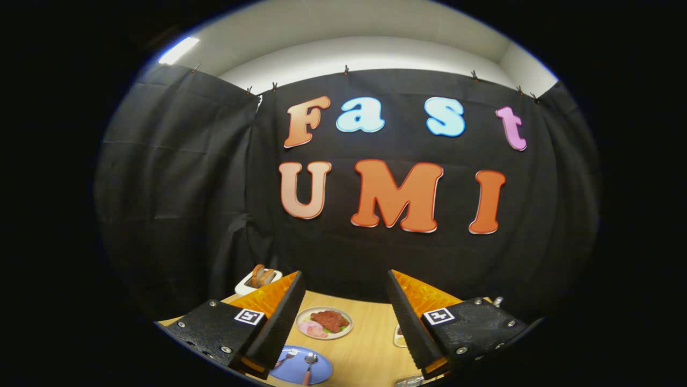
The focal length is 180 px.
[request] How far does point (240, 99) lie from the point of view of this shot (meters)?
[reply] About 0.743 m.
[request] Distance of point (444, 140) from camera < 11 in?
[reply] No.
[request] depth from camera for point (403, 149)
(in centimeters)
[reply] Roughly 63.0 cm.
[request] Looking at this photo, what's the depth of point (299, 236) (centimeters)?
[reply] Maybe 84.3 cm.
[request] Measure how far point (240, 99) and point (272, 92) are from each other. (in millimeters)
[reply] Estimated: 206 mm.
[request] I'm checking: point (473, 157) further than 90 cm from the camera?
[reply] No.
